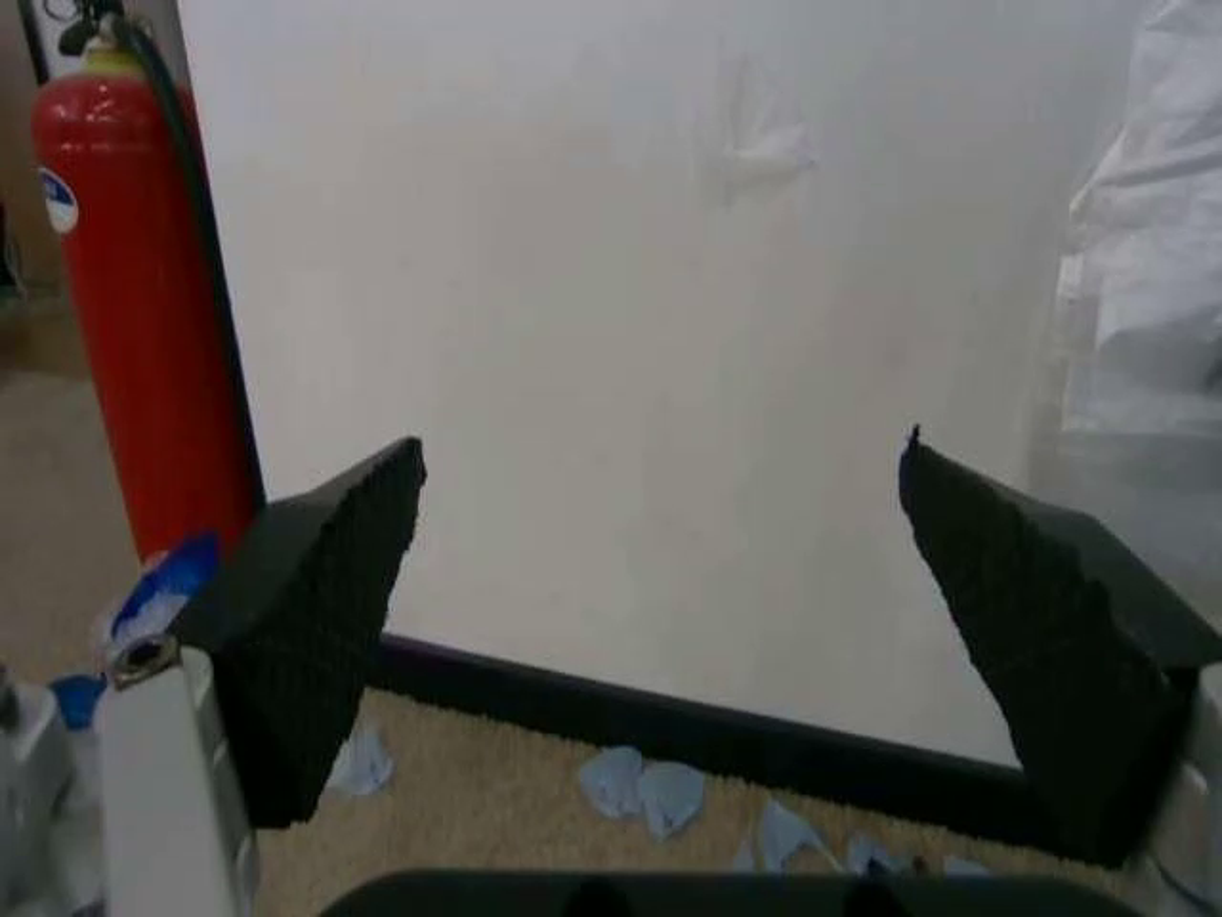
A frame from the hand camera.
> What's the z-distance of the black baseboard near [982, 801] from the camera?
Close to 46.9 cm.
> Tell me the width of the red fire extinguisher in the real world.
Approximately 12.2 cm.
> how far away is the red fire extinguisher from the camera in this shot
I'd say 50.1 cm.
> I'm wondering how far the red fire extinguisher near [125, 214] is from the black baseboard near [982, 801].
I get 76.1 cm.
